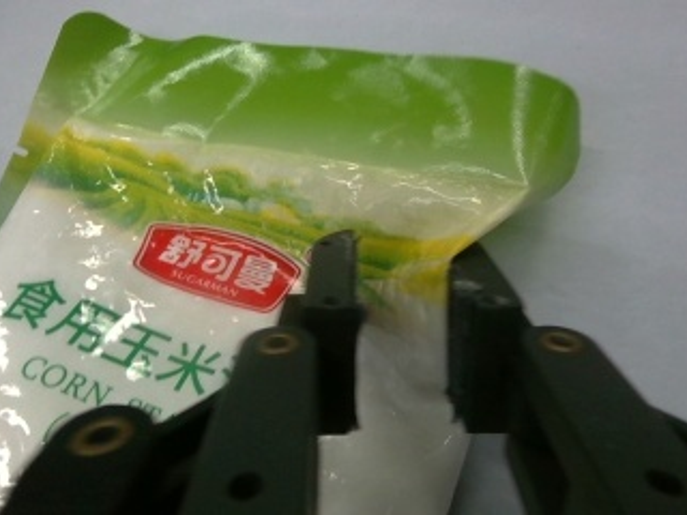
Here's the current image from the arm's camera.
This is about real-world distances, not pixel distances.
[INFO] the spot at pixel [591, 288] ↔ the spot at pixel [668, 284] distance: 1.5 centimeters
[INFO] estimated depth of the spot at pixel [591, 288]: 10.1 centimeters
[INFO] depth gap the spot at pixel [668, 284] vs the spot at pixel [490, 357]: 2.4 centimeters
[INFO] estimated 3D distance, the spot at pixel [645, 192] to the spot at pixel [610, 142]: 1.5 centimeters
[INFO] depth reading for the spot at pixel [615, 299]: 9.9 centimeters
